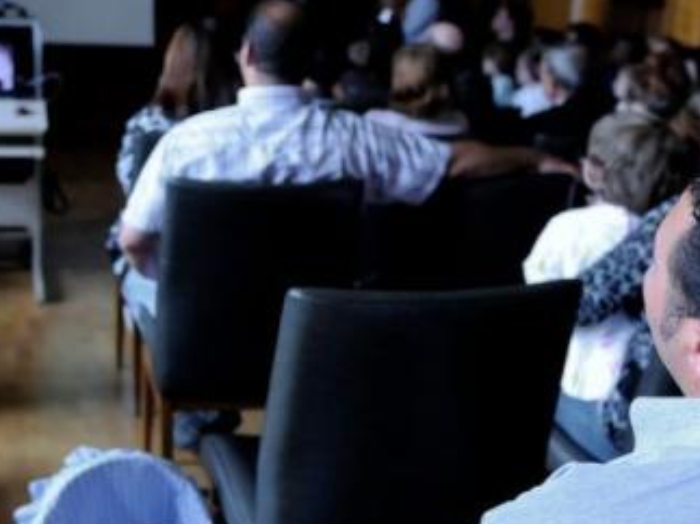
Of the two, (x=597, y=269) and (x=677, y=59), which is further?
(x=677, y=59)

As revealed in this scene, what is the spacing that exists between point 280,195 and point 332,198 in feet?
0.39

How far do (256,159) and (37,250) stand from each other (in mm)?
2224

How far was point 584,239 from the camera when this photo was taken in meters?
2.58

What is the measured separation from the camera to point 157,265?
290cm

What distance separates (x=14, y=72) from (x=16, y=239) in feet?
2.73

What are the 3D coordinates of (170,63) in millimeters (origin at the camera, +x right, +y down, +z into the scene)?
(-534, -590, 3624)

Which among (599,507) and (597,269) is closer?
(599,507)

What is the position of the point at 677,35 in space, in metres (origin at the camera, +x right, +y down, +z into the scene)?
(1.83, -1.28, 7.16)

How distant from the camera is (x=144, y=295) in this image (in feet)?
10.5

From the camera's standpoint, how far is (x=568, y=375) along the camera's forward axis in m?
2.56

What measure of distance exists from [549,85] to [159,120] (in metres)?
2.26

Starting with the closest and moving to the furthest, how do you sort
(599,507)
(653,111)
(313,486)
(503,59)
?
(599,507) → (313,486) → (653,111) → (503,59)

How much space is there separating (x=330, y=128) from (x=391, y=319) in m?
1.30

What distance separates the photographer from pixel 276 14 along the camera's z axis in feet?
9.84

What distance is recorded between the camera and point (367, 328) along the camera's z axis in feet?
5.78

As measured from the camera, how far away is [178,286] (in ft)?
8.73

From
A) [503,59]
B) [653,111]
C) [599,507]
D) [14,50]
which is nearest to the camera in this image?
[599,507]

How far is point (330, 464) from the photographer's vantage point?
1861 mm

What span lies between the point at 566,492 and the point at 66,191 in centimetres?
623

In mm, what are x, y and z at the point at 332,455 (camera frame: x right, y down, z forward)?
(-27, 291, 1857)

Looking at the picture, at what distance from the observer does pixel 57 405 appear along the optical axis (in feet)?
12.3
